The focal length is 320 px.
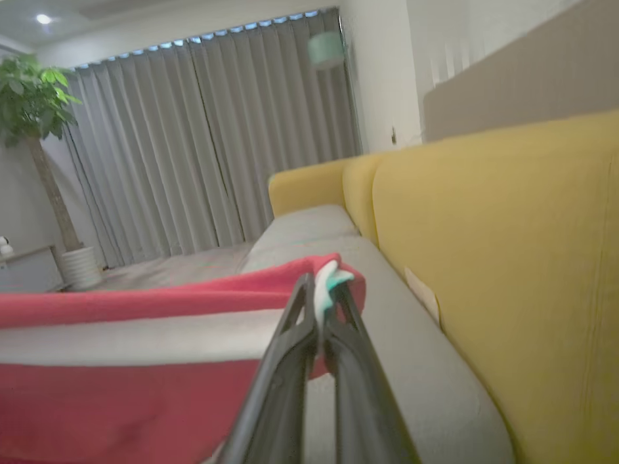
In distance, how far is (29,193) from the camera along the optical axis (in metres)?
2.87

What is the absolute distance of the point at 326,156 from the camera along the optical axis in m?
3.48

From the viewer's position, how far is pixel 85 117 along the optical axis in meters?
3.39

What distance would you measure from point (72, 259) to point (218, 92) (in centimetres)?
206.2

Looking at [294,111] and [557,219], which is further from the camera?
[294,111]

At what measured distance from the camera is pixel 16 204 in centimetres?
271.3

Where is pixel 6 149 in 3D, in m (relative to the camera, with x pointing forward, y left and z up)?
(2.747, 2.544, 0.697)

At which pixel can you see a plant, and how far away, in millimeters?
(21, 106), 2559 millimeters

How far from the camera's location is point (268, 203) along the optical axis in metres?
3.58

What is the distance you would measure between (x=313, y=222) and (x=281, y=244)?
0.47 metres

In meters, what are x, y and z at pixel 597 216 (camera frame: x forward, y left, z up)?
(0.294, -0.273, 0.015)

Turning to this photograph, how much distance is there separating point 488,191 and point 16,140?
362.0cm

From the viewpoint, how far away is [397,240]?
1.02 m

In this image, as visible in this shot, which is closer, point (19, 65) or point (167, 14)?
point (19, 65)

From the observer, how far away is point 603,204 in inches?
11.48

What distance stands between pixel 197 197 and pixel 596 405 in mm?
3600

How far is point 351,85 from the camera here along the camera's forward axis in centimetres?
328.5

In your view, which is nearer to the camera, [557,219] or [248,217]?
[557,219]
